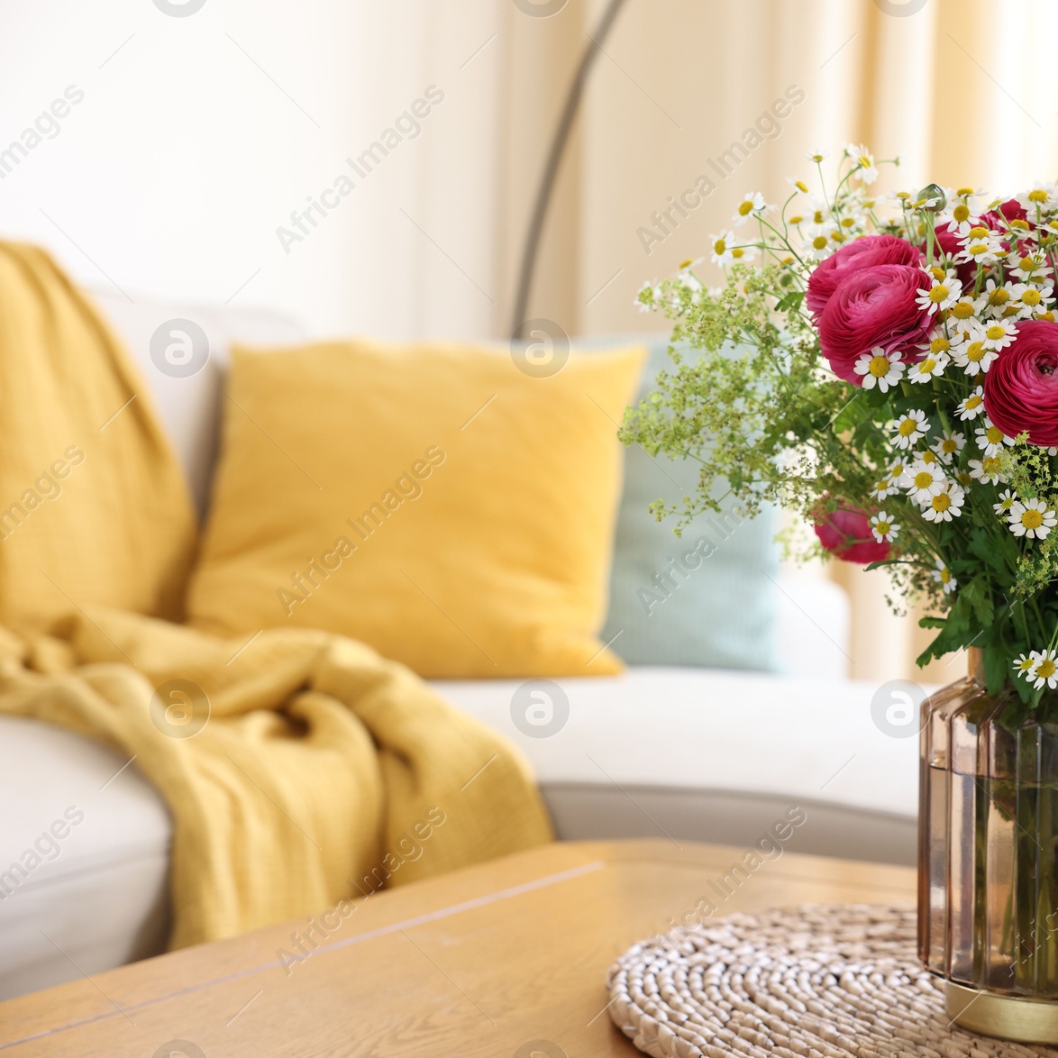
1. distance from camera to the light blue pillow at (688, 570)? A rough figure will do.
Around 2.4 meters
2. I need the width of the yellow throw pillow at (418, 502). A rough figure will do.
Around 0.4 meters
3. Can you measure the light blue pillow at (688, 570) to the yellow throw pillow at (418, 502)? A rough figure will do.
Around 0.3 meters
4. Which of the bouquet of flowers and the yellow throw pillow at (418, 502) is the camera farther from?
The yellow throw pillow
